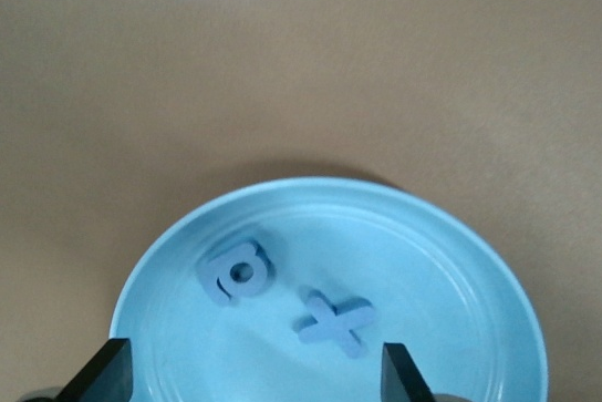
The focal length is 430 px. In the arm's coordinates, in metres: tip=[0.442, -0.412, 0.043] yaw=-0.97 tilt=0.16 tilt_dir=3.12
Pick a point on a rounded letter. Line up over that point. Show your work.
Rounded letter: at (236, 271)
Going straight down, the gripper lands at: (272, 307)
Gap right in the picture ~ -0.017 m
Gap up in the picture ~ 0.019 m
Picture right, in the arm's axes = (cos(yaw), sin(yaw)) = (cos(-0.97), sin(-0.97)) = (0.565, -0.825)
Picture up, in the arm's axes = (-sin(yaw), cos(yaw)) = (0.825, 0.565)
Move = gap right * picture right + gap up * picture up = -0.017 * (0.565, -0.825) + 0.019 * (0.825, 0.565) = (0.006, 0.025) m
Target = tip + move = (0.442, -0.412) + (0.006, 0.025) = (0.448, -0.387) m
Distance to move = sqrt(0.006**2 + 0.025**2) = 0.026 m
Lined up before the move (within 0.02 m)? 0.026 >= 0.02, so no
